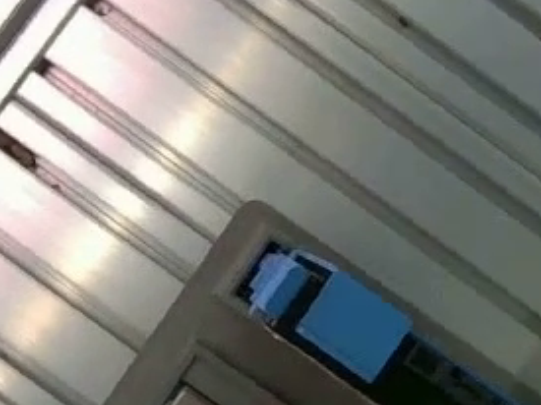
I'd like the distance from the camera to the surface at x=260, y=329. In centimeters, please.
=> 36.3 centimeters.
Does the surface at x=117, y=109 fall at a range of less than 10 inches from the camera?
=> no
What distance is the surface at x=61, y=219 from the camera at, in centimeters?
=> I'd estimate 37.1 centimeters.
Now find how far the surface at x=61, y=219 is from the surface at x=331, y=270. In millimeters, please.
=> I get 190 millimeters.
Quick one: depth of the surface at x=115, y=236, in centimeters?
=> Roughly 37.2 centimeters.
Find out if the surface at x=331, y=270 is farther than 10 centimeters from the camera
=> yes
